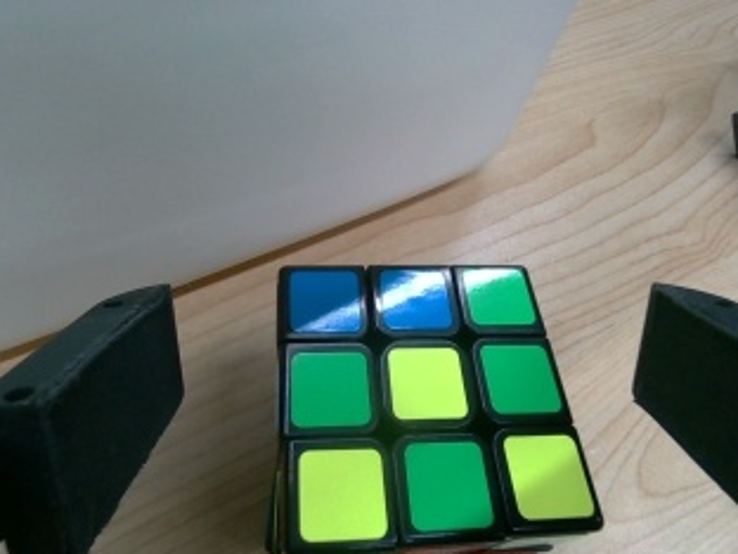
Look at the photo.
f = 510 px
Q1. Find the depth of the spot at pixel (240, 171). Give it in centimetres. Leave out the unit.
A1. 12.4

Q2. Distance of the spot at pixel (209, 443) from the lens (centimetres)? Leave out the unit.
A2. 13.9

Q3. From where this photo was taken, how far away is the cube located at (436, 403) (centimetres)? Leave out the unit. If something is missing from the image, reply 'none'.
A3. 9.6

